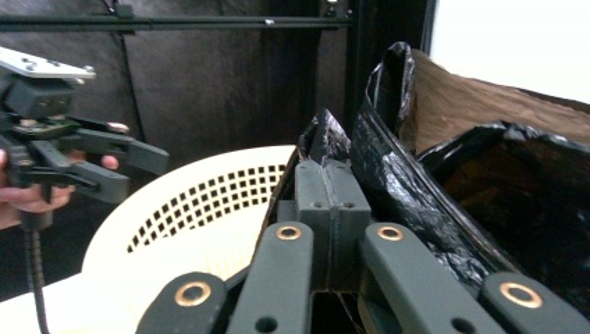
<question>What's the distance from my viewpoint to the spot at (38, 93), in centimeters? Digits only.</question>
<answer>25.1</answer>
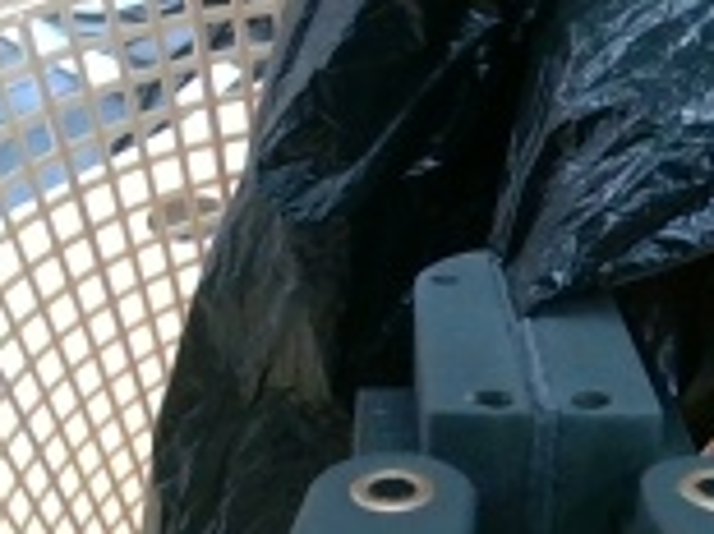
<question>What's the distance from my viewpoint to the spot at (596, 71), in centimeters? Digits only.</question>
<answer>11.3</answer>
